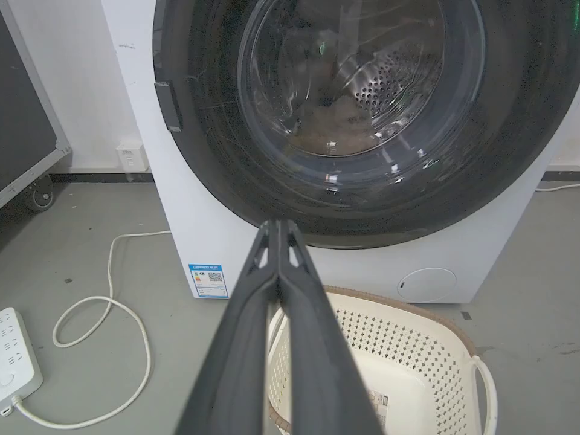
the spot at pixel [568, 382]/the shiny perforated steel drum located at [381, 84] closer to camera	The shiny perforated steel drum located at [381, 84].
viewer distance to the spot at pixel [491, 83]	34.7 cm.
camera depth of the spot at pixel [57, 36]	82.7 cm.
